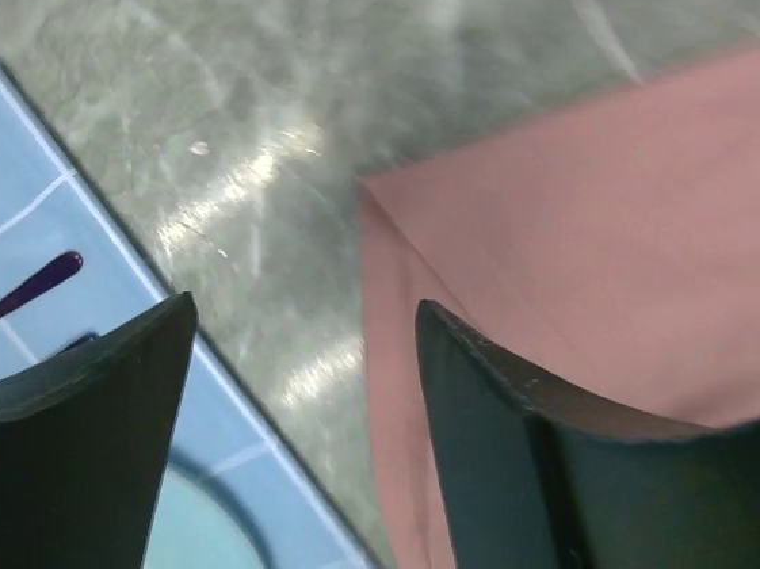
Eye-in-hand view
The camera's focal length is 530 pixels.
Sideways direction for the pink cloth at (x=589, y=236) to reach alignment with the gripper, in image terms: left.
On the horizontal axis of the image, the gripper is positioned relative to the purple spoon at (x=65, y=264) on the right.
